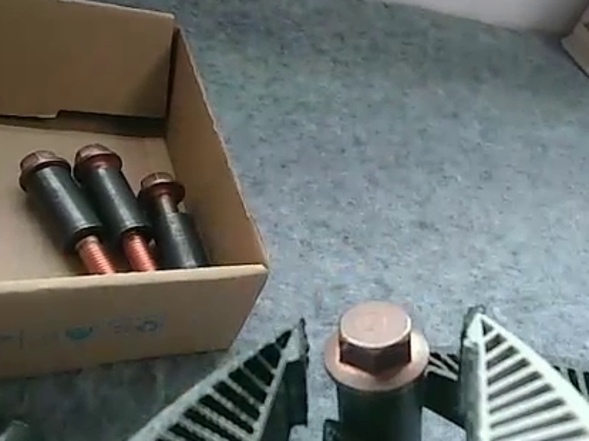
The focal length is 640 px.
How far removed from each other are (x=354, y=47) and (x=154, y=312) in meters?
0.305

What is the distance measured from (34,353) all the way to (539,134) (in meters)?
0.393

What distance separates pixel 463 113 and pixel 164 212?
0.265 meters

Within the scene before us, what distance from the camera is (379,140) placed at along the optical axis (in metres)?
0.398

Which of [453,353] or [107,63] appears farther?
[107,63]

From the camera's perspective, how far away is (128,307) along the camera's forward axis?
0.216 m

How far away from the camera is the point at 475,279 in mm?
340

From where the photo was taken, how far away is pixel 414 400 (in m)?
0.130

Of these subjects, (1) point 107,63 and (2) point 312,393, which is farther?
(1) point 107,63

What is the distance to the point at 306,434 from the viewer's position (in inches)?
9.62

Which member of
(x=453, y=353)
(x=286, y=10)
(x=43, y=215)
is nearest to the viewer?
(x=453, y=353)

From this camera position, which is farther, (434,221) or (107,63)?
(434,221)

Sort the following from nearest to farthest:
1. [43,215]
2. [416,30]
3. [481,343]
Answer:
[481,343], [43,215], [416,30]

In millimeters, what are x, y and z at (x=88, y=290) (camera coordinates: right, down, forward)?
(-63, 22, 202)

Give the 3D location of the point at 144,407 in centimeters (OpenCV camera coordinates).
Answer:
(-5.3, 6.7, 23.2)

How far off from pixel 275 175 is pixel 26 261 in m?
0.133

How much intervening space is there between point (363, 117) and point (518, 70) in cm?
21.2

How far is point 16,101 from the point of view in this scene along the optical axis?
0.980 ft

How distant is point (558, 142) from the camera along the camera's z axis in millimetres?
481

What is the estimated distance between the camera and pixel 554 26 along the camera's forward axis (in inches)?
24.51

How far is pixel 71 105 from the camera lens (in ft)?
1.015

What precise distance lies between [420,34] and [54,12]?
0.316 m

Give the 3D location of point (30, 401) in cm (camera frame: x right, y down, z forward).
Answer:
(-8.8, 6.1, 22.1)
